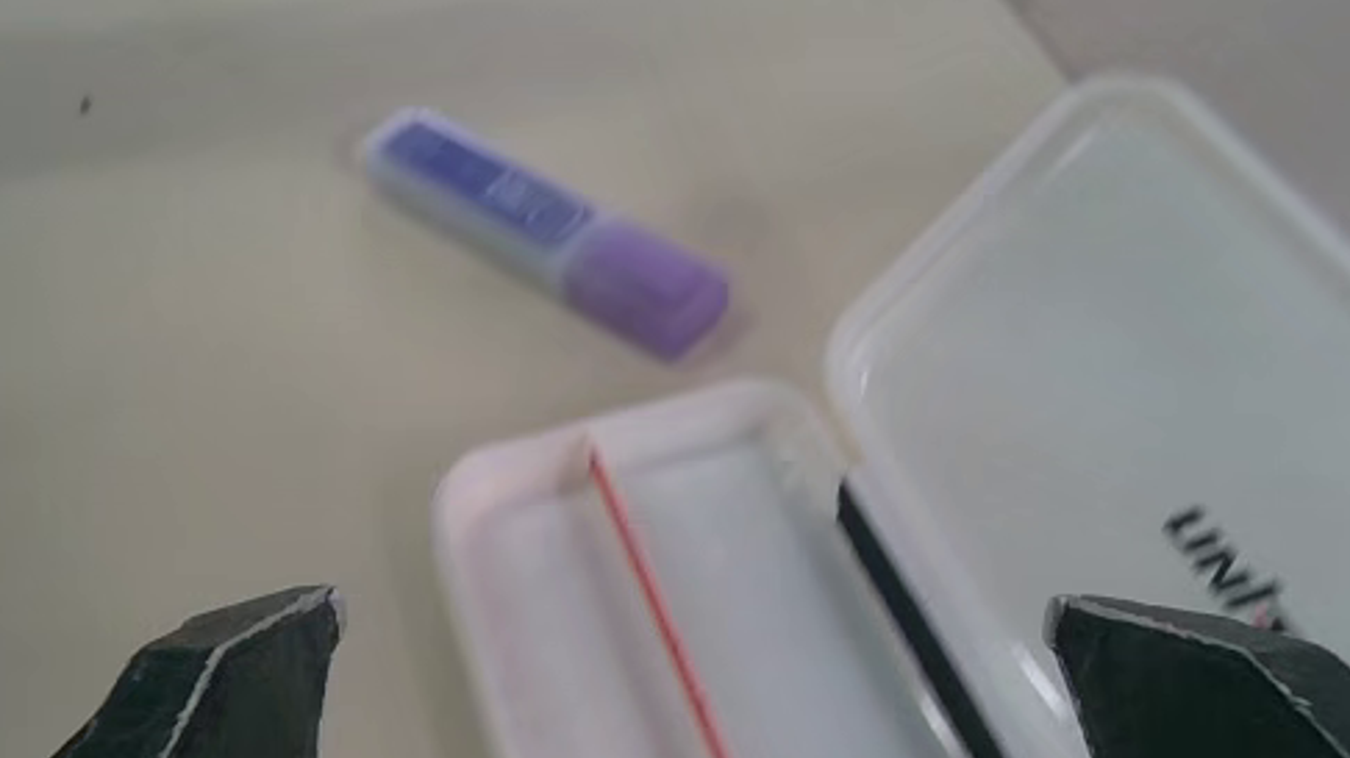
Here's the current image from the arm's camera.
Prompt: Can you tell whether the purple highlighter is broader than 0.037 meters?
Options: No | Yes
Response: No

